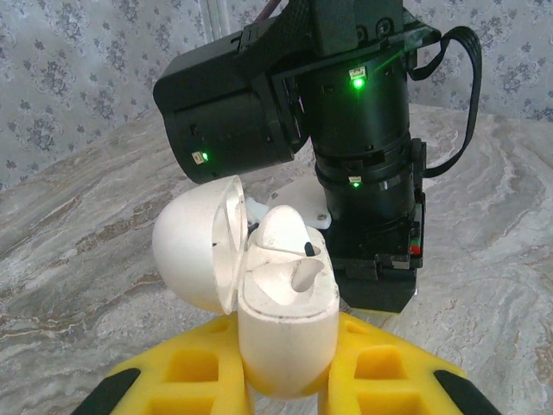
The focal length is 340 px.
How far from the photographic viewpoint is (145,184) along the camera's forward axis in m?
0.45

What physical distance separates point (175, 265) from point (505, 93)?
2.239 ft

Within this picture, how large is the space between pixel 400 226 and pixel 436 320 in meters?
0.11

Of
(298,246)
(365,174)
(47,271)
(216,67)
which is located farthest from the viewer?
(47,271)

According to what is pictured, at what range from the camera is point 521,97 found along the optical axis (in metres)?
0.56

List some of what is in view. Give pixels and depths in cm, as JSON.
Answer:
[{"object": "white charging case", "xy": [285, 324], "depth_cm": 5.8}]

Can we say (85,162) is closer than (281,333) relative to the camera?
No

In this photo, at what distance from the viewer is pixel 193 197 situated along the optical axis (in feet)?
0.25

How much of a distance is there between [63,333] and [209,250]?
29.7 cm

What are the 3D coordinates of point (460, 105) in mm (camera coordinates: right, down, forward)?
(329, -189, 617)

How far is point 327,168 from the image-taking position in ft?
0.65

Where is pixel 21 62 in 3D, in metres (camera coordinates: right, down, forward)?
(-0.358, -0.200, 0.462)

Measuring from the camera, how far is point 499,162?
1.400 ft

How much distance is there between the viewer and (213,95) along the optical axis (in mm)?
168

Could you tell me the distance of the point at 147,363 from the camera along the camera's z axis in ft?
0.21

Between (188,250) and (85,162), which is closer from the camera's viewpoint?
(188,250)

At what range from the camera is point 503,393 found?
224mm

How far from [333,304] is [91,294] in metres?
0.32
